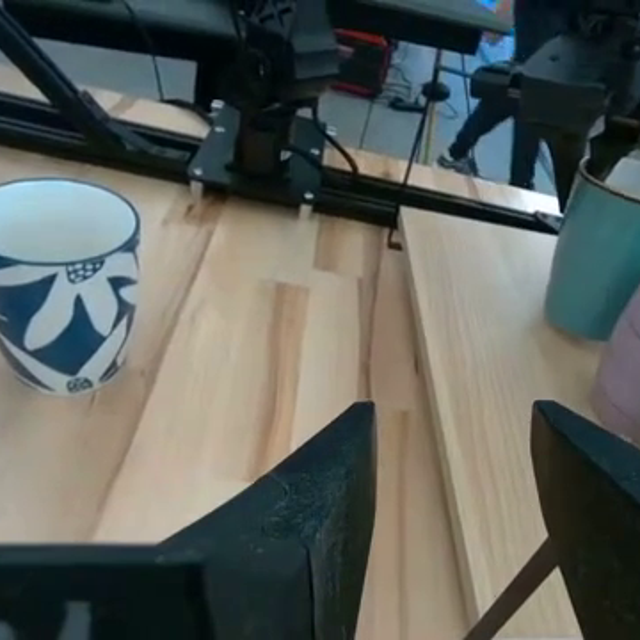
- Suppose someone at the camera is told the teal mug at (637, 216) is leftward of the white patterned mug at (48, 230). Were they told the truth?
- no
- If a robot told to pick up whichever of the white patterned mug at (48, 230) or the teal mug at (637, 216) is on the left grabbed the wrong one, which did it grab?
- the teal mug
